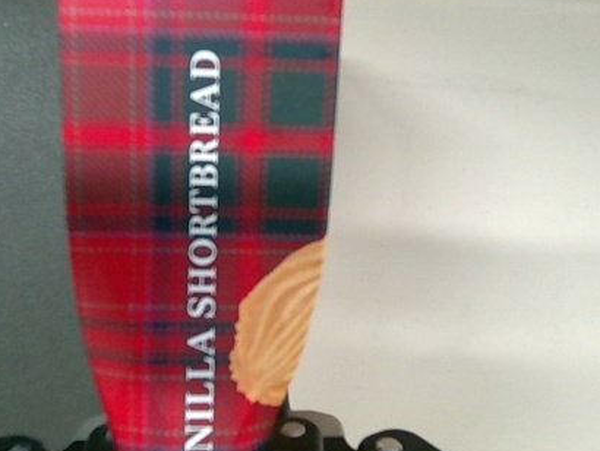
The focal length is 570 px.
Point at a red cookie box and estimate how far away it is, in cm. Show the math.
Position in the image: (202, 208)
Endpoints: (68, 210), (327, 212)
Size in pixels = sqrt((327 - 68)^2 + (212 - 210)^2) = 259 px
Physical size ≈ 4.0 cm
Depth = focal length * physical size / size in pixels = 570 * 4.0 / 259 = 8.8 cm
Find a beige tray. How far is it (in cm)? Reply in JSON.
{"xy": [514, 249], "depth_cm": 24.3}
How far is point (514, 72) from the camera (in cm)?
23.8
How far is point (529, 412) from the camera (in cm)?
24.8
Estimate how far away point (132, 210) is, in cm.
8.7
